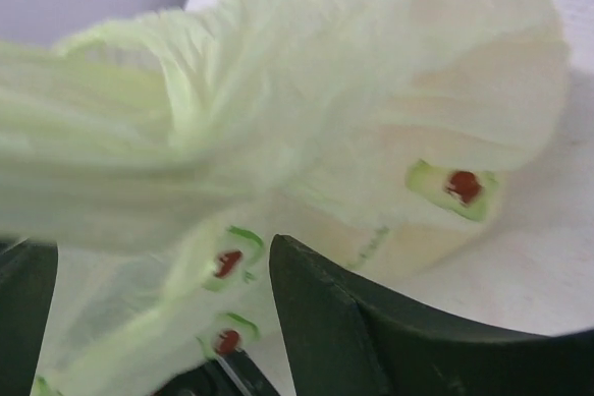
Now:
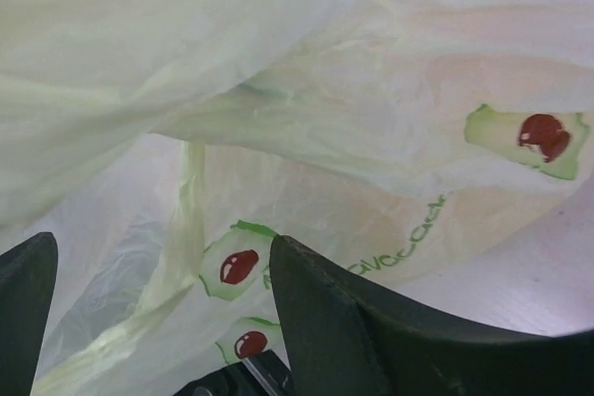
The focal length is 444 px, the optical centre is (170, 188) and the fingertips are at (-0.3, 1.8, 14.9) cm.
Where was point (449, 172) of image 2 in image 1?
[392, 211]
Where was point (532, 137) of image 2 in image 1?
[454, 187]
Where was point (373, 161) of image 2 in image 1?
[338, 200]
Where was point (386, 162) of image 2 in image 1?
[347, 201]
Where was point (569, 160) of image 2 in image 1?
[480, 206]
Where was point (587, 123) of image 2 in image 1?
[496, 180]
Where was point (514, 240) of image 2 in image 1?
[441, 266]
